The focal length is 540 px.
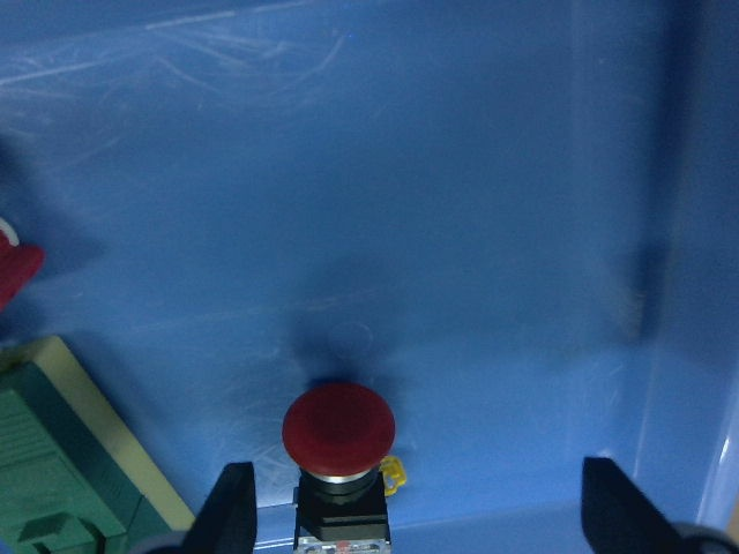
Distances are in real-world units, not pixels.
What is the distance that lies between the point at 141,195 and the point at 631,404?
19.8cm

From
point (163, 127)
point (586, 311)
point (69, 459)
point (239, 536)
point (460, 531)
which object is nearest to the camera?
point (239, 536)

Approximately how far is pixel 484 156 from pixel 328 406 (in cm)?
9.8

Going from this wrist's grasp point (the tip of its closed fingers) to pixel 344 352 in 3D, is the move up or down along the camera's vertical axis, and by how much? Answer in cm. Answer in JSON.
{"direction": "up", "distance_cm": 3.1}

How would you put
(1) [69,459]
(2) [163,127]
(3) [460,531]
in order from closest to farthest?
(2) [163,127] → (1) [69,459] → (3) [460,531]

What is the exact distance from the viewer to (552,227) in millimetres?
175

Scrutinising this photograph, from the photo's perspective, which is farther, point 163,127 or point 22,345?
point 22,345

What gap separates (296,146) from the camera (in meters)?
0.16

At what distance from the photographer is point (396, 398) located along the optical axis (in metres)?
0.21

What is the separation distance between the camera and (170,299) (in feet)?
0.59

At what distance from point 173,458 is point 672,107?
0.22m

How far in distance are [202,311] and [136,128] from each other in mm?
62

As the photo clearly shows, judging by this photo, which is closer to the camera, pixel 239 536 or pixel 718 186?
pixel 239 536

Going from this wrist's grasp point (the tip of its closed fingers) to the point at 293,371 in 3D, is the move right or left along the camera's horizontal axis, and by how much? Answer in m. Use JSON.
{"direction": "left", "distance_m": 0.041}

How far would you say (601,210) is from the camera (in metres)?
0.17

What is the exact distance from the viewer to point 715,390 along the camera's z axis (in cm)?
18.1

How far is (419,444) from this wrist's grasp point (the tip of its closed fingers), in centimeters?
6.2

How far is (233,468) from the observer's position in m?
0.14

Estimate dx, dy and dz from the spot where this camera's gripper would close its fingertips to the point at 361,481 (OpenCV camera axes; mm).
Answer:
(-16, 12, 22)

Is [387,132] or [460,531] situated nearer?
[387,132]

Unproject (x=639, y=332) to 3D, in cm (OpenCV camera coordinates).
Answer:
(9.9, 2.0, 19.9)

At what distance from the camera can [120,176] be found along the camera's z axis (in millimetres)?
157

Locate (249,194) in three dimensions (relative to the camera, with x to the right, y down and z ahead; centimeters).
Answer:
(-3.7, -2.6, 16.3)

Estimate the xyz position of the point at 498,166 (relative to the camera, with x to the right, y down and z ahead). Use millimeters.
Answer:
(38, -34, 164)

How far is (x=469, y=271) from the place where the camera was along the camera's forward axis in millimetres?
181

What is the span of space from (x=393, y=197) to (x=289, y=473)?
129mm

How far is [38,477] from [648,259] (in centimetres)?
21.5
